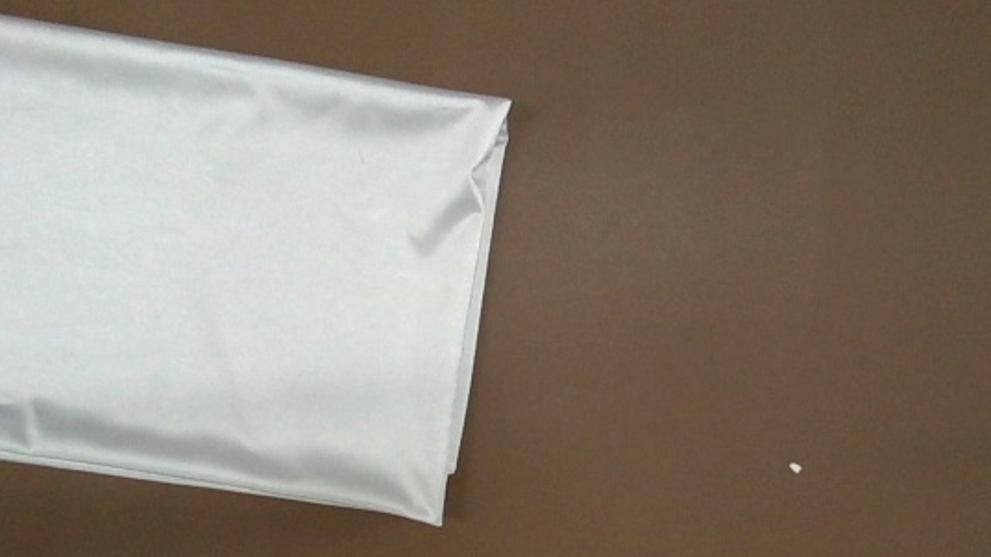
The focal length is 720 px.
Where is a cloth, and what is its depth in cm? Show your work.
Position in the image: (195, 267)
Opposite edges: (144, 476), (207, 50)
Size in the image = sqrt((207 - 144)^2 + (476 - 50)^2) = 431 px
Real size ≈ 34.8 cm
Distance from the camera = focal length * real size / size in the image = 720 * 34.8 / 431 = 58.1 cm
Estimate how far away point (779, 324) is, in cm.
60.0
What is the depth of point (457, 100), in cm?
56.1
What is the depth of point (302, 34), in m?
0.56
